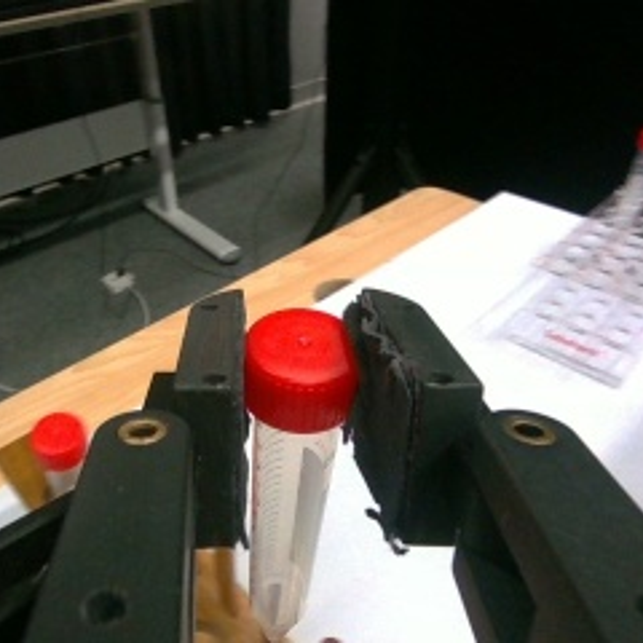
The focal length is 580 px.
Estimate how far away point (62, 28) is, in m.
1.849
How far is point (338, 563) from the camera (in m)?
0.312
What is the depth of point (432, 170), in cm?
150.1
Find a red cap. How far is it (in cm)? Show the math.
Pixel: (298, 352)
Edge pixels: (300, 309), (300, 432)
Size in the image = 432 - 309 = 123 px
Physical size: about 1.9 cm
Distance = focal length * physical size / size in the image = 580 * 1.9 / 123 = 9.0 cm
